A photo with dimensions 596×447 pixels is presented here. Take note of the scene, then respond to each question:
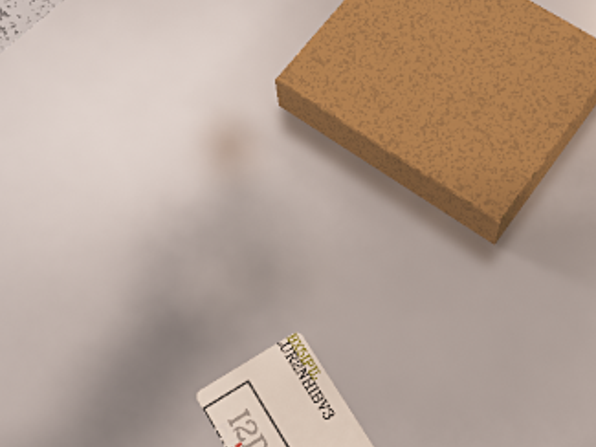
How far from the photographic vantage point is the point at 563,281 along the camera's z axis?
546 millimetres

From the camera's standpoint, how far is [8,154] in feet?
1.930

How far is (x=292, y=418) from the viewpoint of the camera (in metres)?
0.528

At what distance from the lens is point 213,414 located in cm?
53.1

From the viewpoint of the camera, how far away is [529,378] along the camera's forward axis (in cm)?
53.0

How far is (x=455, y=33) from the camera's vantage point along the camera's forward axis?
1.870ft

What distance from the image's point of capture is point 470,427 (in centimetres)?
52.3
